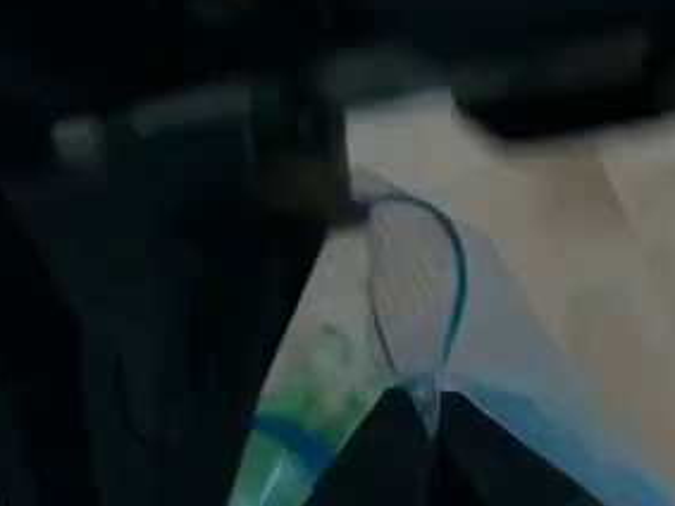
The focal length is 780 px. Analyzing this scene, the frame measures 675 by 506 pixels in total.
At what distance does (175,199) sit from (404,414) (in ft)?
0.148

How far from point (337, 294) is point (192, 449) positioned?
0.965 ft

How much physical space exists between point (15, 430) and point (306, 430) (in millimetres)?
267

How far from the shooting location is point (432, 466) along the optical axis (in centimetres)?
8.0

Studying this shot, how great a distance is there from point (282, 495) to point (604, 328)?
166mm

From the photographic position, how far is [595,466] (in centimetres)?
31.8

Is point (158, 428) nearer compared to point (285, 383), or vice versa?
point (158, 428)

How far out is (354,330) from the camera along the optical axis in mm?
393

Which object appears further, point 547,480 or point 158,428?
point 158,428

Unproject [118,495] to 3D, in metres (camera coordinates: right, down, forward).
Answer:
(-0.033, 0.036, 0.114)

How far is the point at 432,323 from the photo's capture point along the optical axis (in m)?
0.381

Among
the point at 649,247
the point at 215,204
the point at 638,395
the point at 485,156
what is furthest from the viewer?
the point at 485,156

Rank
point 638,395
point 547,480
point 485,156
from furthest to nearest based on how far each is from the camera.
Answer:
point 485,156 → point 638,395 → point 547,480

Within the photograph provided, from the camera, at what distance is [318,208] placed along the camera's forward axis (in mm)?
125

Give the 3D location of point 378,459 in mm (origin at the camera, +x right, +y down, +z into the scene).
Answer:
(4, 21, 79)

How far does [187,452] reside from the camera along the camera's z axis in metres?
0.115

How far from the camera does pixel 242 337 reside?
0.395ft

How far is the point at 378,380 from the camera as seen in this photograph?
373 mm

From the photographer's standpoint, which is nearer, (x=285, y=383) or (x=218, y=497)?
(x=218, y=497)

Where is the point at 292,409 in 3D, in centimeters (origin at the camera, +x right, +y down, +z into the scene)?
(-2.2, 7.7, 38.0)

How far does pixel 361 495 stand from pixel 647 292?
312mm

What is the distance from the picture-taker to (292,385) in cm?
38.9
